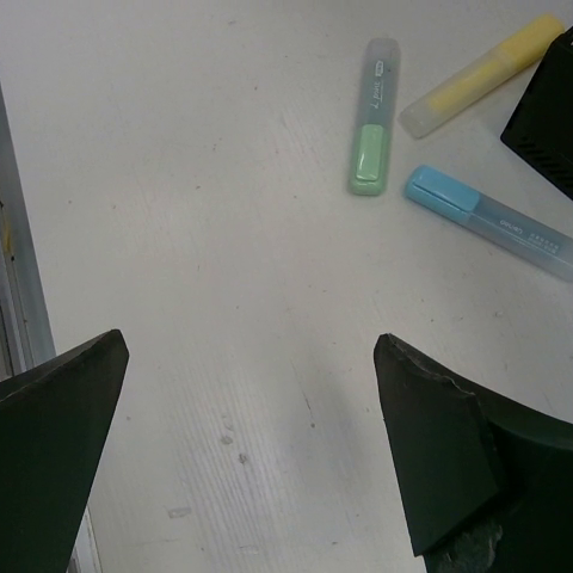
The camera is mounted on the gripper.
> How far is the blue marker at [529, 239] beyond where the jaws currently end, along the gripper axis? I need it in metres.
around 0.122m
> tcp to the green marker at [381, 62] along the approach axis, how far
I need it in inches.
around 9.9in
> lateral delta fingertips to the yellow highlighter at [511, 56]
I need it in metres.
right: 0.166m
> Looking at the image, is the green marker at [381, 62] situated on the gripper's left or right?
right
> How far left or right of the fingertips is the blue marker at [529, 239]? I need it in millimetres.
right: 163mm
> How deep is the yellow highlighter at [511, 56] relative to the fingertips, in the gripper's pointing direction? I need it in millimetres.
around 235mm
